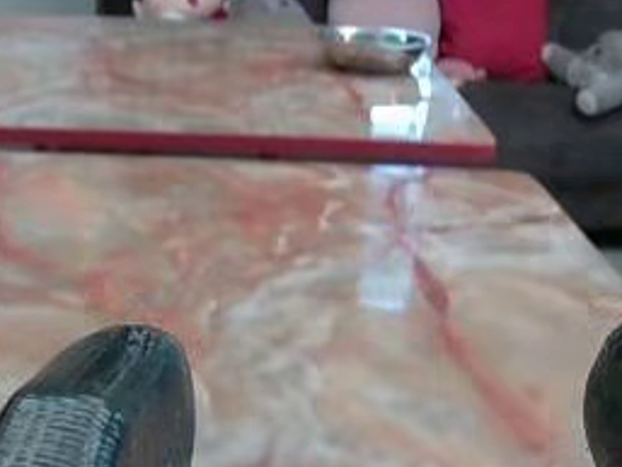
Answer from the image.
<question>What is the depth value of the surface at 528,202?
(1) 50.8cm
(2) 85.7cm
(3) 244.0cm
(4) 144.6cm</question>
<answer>2</answer>
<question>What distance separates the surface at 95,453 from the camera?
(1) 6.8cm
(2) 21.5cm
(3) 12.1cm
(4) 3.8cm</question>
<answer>1</answer>
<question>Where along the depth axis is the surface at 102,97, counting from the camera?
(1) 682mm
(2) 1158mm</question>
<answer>2</answer>
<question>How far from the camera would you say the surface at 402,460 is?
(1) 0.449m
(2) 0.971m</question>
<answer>1</answer>
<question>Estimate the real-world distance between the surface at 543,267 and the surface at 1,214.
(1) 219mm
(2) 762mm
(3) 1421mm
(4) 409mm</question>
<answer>4</answer>
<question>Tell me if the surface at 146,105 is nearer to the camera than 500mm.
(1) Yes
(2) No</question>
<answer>2</answer>
